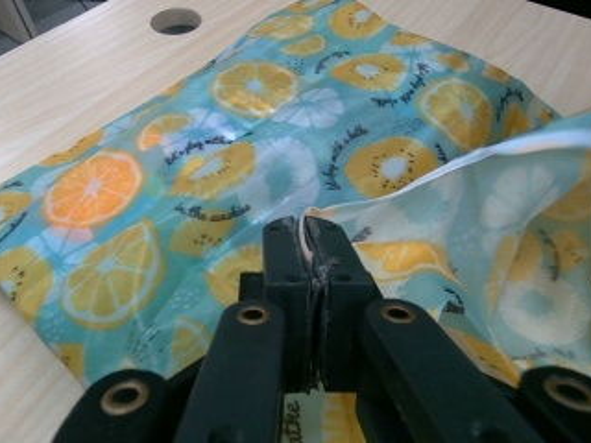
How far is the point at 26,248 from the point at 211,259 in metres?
0.090

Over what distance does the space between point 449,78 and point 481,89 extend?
0.020 m

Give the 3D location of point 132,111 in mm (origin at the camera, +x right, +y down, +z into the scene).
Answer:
(-116, -78, 275)

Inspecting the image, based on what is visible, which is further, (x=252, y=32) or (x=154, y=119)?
(x=252, y=32)

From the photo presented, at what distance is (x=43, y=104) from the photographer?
30.4 centimetres

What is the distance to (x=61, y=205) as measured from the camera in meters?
0.196

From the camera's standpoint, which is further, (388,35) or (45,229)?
(388,35)

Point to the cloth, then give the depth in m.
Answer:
[265,139], 0.213 m

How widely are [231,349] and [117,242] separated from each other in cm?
13.7

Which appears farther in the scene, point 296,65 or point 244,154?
point 296,65

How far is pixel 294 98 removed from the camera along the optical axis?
241 mm

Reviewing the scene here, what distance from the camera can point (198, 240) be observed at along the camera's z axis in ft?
0.587

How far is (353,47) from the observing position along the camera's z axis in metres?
0.274

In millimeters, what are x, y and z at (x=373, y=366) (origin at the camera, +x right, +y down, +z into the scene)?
(13, 25, 70)

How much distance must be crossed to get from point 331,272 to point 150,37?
0.365m

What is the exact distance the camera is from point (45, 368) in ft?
0.632

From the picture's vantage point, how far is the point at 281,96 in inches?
9.63

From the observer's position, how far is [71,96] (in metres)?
0.311
